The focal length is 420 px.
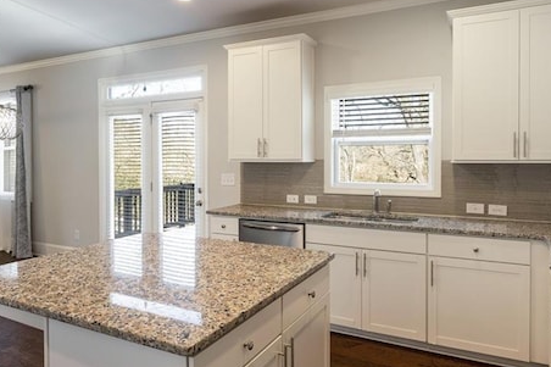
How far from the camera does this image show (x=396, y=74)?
376 centimetres

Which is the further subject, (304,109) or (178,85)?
(178,85)

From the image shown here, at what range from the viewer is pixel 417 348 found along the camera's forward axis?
328 cm

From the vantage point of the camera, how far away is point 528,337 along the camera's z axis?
115 inches

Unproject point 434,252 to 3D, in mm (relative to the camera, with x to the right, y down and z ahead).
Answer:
(1114, 484, 3089)

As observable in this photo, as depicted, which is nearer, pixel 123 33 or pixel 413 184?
pixel 413 184

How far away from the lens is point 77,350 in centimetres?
138

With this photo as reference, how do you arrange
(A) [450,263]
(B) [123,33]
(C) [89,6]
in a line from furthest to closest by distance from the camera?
(B) [123,33] > (C) [89,6] > (A) [450,263]

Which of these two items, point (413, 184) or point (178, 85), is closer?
point (413, 184)

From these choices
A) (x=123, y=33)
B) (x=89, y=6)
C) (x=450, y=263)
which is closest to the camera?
(x=450, y=263)

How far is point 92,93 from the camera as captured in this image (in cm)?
536

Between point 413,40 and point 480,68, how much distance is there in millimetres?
733

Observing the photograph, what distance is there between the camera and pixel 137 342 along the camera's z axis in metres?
1.20

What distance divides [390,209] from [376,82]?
3.75ft

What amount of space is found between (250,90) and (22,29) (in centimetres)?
264

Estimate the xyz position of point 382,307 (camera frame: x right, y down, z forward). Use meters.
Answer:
(0.80, 0.93, 3.29)

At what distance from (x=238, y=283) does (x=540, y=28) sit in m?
2.75

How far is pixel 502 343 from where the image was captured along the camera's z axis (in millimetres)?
2981

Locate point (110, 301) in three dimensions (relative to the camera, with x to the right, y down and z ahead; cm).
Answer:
(-57, 41, 144)

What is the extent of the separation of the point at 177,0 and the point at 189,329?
3198 millimetres

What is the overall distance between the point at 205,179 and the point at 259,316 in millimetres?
3278

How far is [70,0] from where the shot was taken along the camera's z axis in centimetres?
351

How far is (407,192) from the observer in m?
3.79
